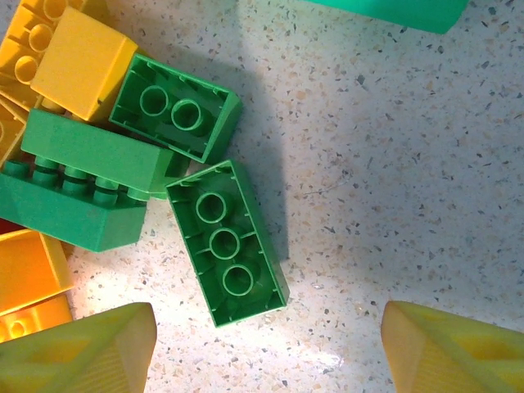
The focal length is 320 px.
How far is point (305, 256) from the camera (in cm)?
14.8
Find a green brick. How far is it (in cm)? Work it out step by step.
Position in the image: (95, 219)
Endpoints: (58, 238), (78, 179)
Size in pixels = sqrt((78 - 58)^2 + (238 - 179)^2) = 62 px
True size: about 2.6 cm
Depth = focal length * true size / size in pixels = 320 * 2.6 / 62 = 13.4 cm
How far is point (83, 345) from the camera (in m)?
0.069
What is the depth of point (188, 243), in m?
0.134
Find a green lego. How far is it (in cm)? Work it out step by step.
Position in the image: (184, 112)
Endpoints: (121, 89), (232, 133)
Size in pixels = sqrt((232 - 121)^2 + (133 - 89)^2) = 119 px
True size: about 5.1 cm
Depth = focal length * true size / size in pixels = 320 * 5.1 / 119 = 13.7 cm
